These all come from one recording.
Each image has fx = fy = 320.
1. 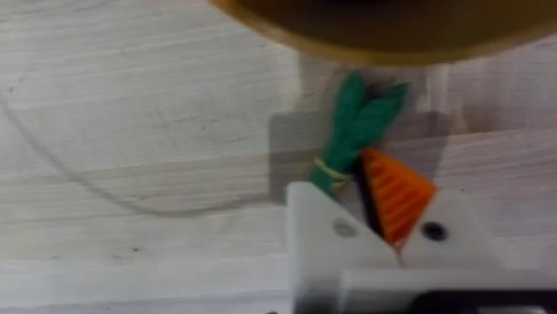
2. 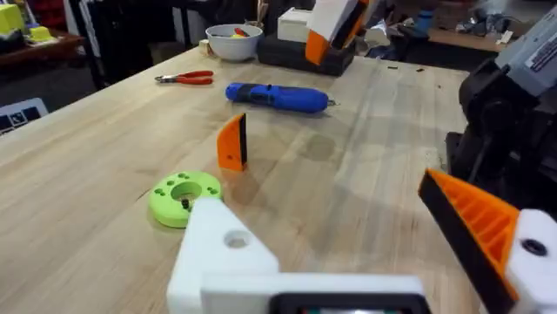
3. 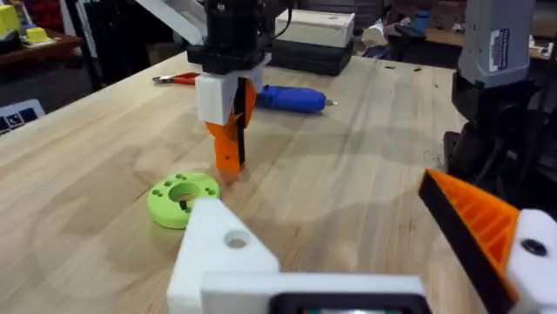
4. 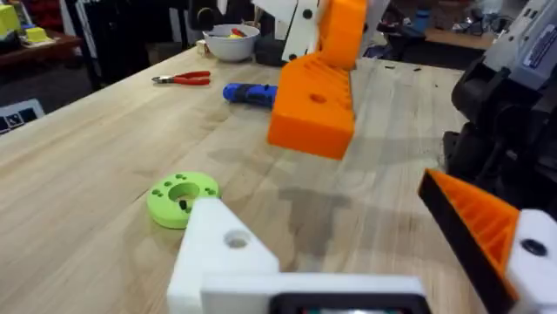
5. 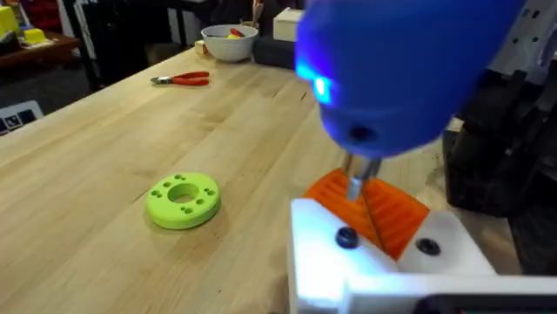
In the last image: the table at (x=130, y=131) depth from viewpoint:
55.4 cm
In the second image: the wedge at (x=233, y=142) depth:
44.5 cm
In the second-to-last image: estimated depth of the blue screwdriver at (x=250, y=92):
62.6 cm
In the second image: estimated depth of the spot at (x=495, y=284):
13.6 cm
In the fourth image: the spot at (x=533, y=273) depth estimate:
12.4 cm
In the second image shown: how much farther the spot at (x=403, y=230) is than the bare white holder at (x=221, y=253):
26.1 cm
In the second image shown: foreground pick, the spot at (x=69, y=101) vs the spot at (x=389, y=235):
The spot at (x=389, y=235)
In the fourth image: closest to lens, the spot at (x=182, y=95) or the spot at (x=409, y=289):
The spot at (x=409, y=289)
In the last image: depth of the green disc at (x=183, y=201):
40.8 cm
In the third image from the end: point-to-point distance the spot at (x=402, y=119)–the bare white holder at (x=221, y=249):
56.8 cm
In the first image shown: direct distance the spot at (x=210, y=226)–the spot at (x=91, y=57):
12.0 cm
